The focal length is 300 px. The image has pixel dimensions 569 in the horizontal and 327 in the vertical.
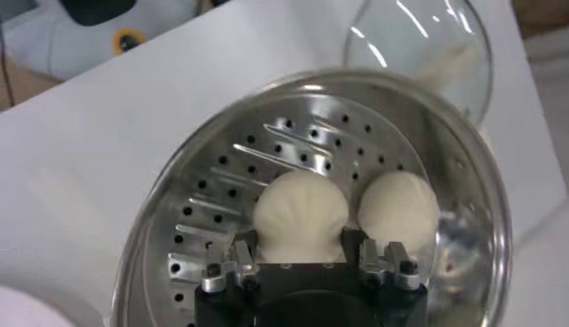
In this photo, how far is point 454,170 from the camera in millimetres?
268

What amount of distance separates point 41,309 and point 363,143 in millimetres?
383

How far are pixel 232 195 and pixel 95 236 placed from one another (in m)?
0.216

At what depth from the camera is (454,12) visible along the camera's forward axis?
19.17 inches

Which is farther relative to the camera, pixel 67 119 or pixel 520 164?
pixel 520 164

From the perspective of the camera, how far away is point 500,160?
52.6 cm

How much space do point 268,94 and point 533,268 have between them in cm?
63.7

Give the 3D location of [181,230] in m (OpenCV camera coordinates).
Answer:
(-0.082, 0.049, 0.226)

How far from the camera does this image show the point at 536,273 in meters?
0.534

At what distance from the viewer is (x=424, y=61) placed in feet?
1.519

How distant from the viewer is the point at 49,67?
2.466 ft

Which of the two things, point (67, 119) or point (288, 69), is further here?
point (288, 69)

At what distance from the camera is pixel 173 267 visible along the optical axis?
8.97 inches

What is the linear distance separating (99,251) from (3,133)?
0.159m

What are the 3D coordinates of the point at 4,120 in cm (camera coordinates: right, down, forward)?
(-29.8, -4.9, 30.9)

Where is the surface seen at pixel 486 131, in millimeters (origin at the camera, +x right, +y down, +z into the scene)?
(350, -62, 515)

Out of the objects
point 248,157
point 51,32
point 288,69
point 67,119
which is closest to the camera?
point 248,157

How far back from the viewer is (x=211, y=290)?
0.467 ft

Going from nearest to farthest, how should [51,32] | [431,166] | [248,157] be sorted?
[248,157] → [431,166] → [51,32]

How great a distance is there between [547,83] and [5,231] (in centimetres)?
160.0

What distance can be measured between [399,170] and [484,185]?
0.236 feet

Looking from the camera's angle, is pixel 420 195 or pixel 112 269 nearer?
pixel 420 195

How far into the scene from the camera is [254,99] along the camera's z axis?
173mm
